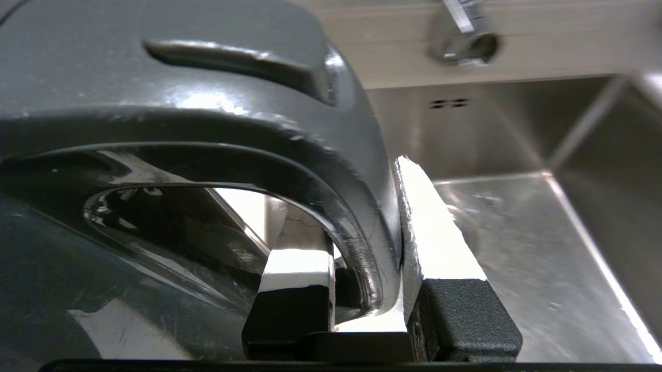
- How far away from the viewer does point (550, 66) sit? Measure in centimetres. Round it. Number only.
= 44
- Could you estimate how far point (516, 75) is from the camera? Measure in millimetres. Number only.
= 441
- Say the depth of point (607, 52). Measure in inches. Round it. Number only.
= 17
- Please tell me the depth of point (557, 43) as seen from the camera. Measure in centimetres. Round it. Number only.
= 44
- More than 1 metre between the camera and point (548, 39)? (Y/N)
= N
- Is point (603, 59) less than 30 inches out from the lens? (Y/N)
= Y
